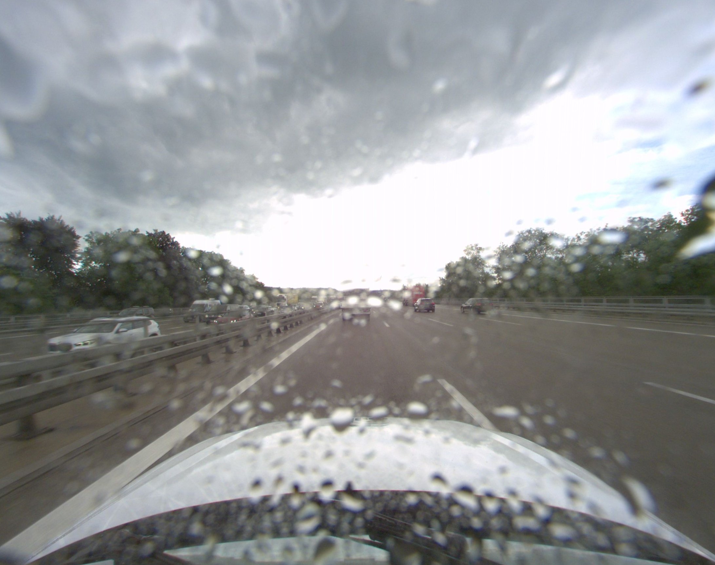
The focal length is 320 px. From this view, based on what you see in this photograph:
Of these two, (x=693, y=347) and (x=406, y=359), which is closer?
(x=406, y=359)

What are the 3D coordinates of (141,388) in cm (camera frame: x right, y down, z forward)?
(-361, 176, 524)

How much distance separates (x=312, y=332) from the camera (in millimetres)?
14687

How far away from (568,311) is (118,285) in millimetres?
63703

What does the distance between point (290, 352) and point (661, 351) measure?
9982mm

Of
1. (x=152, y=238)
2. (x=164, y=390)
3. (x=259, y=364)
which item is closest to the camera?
(x=164, y=390)

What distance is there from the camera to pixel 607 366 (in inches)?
266

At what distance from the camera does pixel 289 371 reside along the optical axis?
6.81 m

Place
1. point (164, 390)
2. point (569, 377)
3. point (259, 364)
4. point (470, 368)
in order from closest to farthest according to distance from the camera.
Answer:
point (164, 390), point (569, 377), point (470, 368), point (259, 364)

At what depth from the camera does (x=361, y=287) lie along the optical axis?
898 inches

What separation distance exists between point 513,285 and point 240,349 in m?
51.3

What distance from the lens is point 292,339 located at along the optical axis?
1239 cm

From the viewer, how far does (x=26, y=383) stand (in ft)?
11.2

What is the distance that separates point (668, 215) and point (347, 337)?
101ft

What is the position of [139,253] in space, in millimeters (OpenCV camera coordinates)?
(-38529, -5016, 56589)

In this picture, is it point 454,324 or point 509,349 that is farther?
point 454,324

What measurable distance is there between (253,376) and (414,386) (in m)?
3.22

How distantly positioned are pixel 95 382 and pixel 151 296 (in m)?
60.2

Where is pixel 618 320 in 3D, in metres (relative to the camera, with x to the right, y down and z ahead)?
(15.25, 2.24, 18.50)

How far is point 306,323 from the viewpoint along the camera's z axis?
1984 centimetres

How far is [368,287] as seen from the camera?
22.8 meters

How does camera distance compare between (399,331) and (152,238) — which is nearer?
(399,331)

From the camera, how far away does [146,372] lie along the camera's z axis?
492 cm
